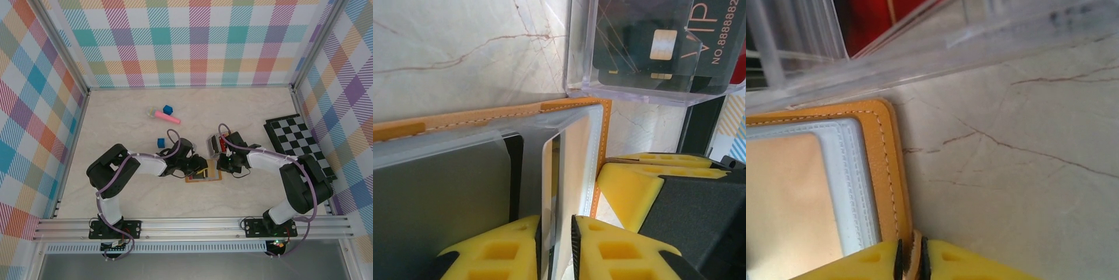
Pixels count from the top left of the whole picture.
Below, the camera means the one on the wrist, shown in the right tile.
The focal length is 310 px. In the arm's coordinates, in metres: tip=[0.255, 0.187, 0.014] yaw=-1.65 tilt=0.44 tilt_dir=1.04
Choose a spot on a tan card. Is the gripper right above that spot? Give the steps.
Tan card: at (775, 202)
Going straight down, the gripper lands at: (910, 255)
Gap right in the picture ≈ -0.048 m
Gap up in the picture ≈ 0.010 m
Picture right, in the arm's axes = (cos(yaw), sin(yaw)) = (cos(-1.65), sin(-1.65)) = (-0.079, -0.997)
Picture up, in the arm's axes = (-sin(yaw), cos(yaw)) = (0.997, -0.079)
Move = gap right × picture right + gap up × picture up = -0.048 × (-0.079, -0.997) + 0.010 × (0.997, -0.079) = (0.014, 0.047) m
New position = tip + move = (0.255, 0.187) + (0.014, 0.047) = (0.269, 0.234) m
Length of the move = √(0.014² + 0.047²) = 0.049 m
Lined up (within 0.02 m)? 0.049 ≥ 0.02, so no
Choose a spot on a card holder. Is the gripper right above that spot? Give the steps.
Card holder: at (888, 162)
Going straight down, the gripper lands at: (910, 255)
Gap right in the picture ≈ -0.007 m
Gap up in the picture ≈ 0.029 m
Picture right, in the arm's axes = (cos(yaw), sin(yaw)) = (cos(-1.65), sin(-1.65)) = (-0.079, -0.997)
Picture up, in the arm's axes = (-sin(yaw), cos(yaw)) = (0.997, -0.079)
Move = gap right × picture right + gap up × picture up = -0.007 × (-0.079, -0.997) + 0.029 × (0.997, -0.079) = (0.029, 0.005) m
New position = tip + move = (0.255, 0.187) + (0.029, 0.005) = (0.284, 0.192) m
Length of the move = √(0.029² + 0.005²) = 0.029 m
Lined up (within 0.02 m)? 0.029 ≥ 0.02, so no
